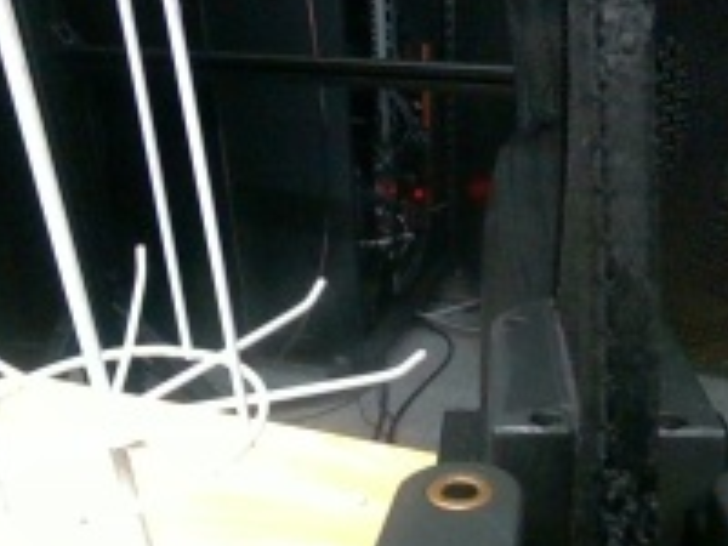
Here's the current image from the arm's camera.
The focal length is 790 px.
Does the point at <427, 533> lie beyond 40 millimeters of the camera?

Yes

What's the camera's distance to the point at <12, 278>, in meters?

1.49 meters

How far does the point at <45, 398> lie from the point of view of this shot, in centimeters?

71 centimeters

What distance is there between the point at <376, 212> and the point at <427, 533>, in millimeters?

1945 millimeters

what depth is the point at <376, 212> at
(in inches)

79 inches

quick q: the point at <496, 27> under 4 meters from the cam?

Yes

